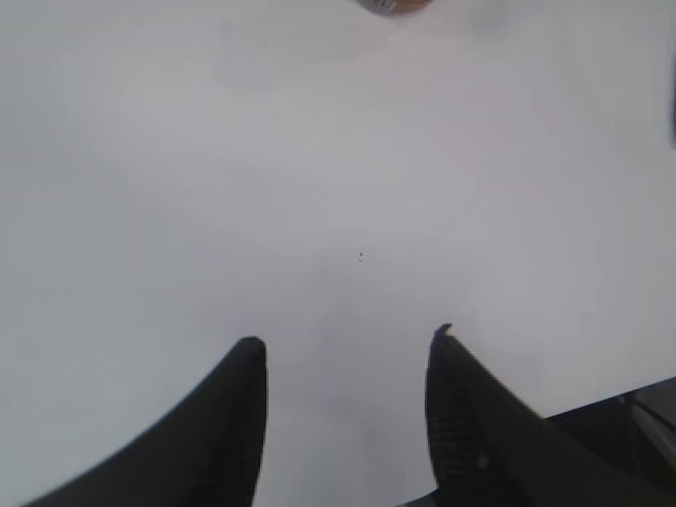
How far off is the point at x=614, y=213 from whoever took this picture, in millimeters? 314 mm
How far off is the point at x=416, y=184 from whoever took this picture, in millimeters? 295 mm
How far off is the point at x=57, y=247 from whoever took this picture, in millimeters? 274 mm
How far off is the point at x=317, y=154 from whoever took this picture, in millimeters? 285 mm
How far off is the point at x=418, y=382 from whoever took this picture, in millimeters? 312 mm
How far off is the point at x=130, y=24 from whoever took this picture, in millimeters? 262 mm
